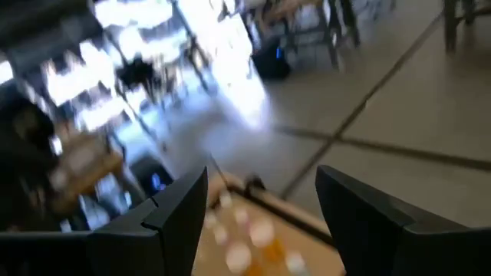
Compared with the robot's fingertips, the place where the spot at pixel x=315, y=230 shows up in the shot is lower.
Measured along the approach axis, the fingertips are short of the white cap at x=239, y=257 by 224mm.
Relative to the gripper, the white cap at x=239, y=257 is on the left.
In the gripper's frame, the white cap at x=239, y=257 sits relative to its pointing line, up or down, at 280mm down.
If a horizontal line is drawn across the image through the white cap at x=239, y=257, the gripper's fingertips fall above it.
